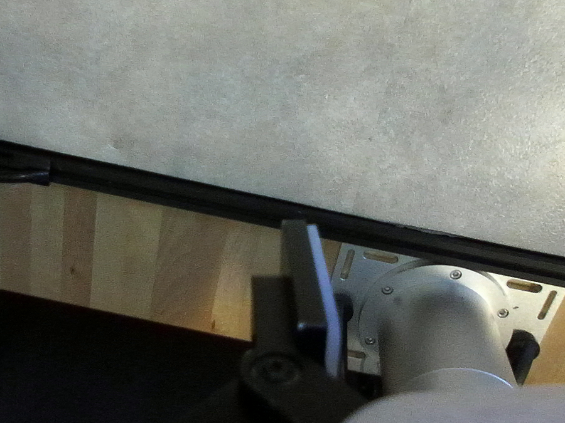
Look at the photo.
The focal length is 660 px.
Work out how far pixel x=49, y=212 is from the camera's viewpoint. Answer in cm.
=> 55.2
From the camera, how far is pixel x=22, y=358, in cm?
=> 88.7
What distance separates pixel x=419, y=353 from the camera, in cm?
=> 47.3
